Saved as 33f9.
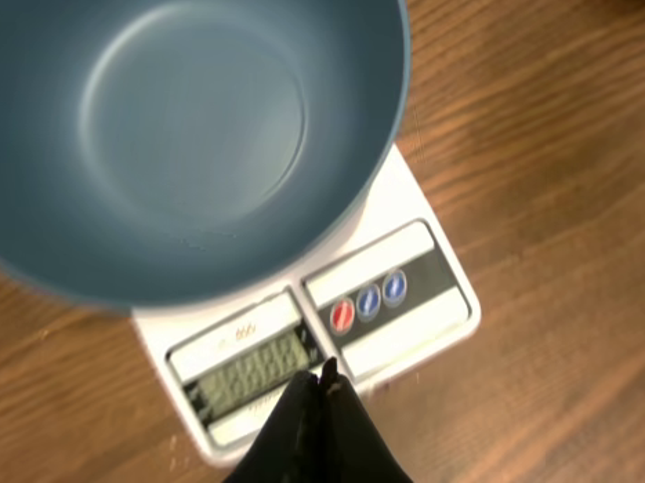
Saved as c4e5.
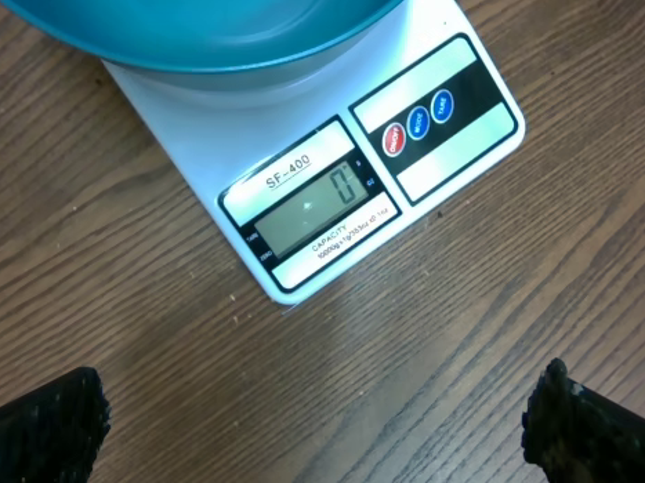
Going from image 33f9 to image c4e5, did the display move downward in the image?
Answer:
No.
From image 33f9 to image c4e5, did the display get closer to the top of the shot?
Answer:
Yes.
